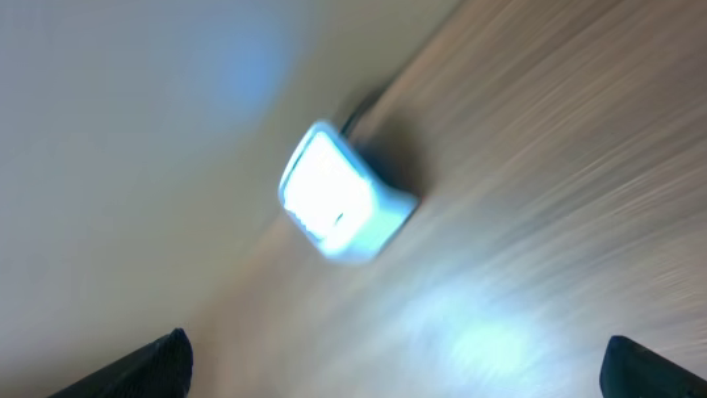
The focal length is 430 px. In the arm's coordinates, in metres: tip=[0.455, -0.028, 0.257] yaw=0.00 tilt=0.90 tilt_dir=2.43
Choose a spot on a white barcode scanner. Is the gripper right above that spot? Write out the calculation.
White barcode scanner: pixel (346, 209)
Going straight down, the gripper lands at: (673, 282)
Error right in the image ≈ -0.276 m
Error up in the image ≈ 0.062 m
Image right, in the arm's axes = (cos(yaw), sin(yaw)) = (cos(0.00), sin(0.00)) = (1.000, 0.000)
Image up, in the arm's axes = (-sin(yaw), cos(yaw)) = (0.000, 1.000)
Move = error right × image right + error up × image up = -0.276 × (1.000, 0.000) + 0.062 × (0.000, 1.000) = (-0.276, 0.062) m
Goal = tip + move = (0.455, -0.028) + (-0.276, 0.062) = (0.179, 0.034) m
Length of the move = √((-0.276)² + 0.062²) = 0.283 m
Lined up (within 0.02 m)? 0.283 ≥ 0.02, so no
